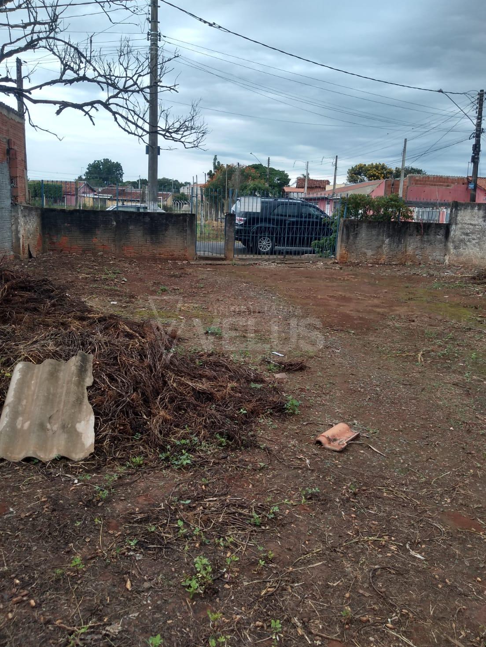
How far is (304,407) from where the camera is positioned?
4.36 m

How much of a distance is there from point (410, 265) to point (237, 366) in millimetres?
11402

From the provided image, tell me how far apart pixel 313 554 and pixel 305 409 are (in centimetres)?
186

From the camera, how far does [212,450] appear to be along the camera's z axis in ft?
11.4

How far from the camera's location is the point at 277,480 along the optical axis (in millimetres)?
3188

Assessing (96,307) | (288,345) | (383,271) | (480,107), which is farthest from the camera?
(480,107)

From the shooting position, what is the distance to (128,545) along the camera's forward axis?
245cm

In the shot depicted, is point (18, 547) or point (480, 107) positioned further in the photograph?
point (480, 107)

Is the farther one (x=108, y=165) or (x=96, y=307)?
(x=108, y=165)

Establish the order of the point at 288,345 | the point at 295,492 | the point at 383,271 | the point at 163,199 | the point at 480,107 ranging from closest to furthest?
the point at 295,492, the point at 288,345, the point at 383,271, the point at 163,199, the point at 480,107

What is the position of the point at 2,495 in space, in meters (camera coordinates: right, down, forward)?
(-1.36, 0.98, 2.80)

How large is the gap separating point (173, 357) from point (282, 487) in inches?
68.8

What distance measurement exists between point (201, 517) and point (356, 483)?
109 centimetres

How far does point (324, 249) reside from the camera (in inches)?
596

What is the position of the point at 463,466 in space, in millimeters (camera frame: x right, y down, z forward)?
(1566, 1014, 3574)

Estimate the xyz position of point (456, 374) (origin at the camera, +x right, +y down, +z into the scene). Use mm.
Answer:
(2326, 562, 5492)

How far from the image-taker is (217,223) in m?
14.0

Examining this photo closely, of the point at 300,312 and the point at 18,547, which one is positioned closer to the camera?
the point at 18,547

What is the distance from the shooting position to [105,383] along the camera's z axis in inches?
145

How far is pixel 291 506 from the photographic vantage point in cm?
292

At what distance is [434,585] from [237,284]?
8.71 m

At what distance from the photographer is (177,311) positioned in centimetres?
777

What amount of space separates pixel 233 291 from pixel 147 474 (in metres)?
6.92
